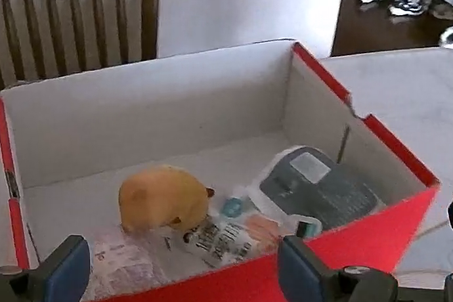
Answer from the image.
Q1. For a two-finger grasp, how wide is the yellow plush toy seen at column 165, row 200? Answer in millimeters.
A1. about 45 mm

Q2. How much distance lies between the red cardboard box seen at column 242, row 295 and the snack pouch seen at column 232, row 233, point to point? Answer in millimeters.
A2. about 91 mm

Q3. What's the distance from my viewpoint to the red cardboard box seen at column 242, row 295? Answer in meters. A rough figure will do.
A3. about 0.29 m

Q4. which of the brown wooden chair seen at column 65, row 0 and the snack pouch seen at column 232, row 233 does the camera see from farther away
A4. the brown wooden chair

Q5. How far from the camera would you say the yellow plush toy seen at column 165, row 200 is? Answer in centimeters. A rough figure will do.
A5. about 34 cm

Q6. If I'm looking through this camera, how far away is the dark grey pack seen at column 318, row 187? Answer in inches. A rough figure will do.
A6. about 15 in

